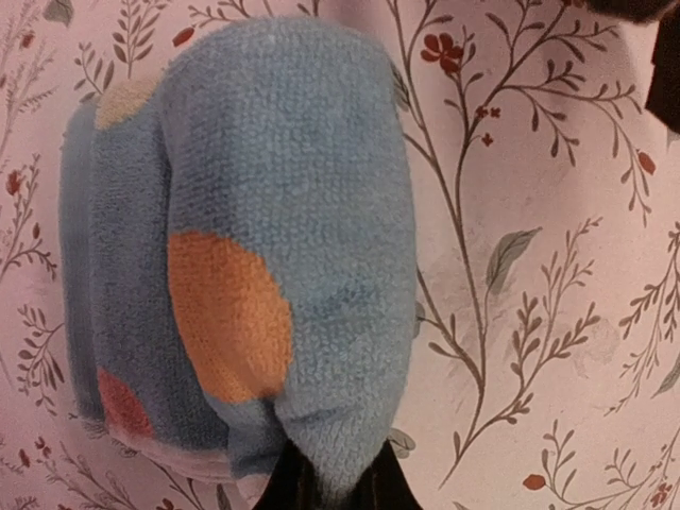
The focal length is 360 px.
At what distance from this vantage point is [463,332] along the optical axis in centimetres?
10.9

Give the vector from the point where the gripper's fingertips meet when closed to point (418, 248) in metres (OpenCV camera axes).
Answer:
(0.024, -0.052, 0.015)

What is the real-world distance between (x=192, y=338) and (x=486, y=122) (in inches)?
4.17

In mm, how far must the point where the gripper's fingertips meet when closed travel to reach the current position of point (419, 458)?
39

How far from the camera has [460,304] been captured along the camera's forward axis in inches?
4.28

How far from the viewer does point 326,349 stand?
64mm

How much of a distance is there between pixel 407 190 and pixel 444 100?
0.161ft

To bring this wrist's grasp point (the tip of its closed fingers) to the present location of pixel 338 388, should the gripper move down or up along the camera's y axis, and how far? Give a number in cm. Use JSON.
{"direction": "up", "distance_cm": 2.6}

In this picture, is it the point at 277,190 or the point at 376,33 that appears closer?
the point at 277,190

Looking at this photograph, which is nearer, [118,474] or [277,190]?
[277,190]

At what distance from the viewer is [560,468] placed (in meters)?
0.108

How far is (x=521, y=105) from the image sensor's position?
10.6 centimetres

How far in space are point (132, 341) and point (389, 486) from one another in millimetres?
88

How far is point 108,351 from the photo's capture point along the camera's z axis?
102mm

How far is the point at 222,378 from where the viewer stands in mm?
71

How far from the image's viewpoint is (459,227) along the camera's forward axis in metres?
0.108

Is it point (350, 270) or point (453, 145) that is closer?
point (350, 270)

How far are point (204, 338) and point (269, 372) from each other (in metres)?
0.017

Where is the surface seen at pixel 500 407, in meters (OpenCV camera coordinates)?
(0.057, 0.054, 0.109)

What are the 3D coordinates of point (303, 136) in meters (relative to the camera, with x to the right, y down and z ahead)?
(-0.006, -0.020, 0.061)

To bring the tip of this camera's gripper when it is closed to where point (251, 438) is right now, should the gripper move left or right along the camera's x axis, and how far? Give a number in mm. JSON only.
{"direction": "left", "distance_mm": 21}

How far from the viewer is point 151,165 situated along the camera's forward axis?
0.300ft

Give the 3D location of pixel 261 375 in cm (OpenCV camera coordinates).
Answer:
(-1.4, 2.4, 6.5)

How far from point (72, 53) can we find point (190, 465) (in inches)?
6.92

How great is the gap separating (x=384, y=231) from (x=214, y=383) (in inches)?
1.93
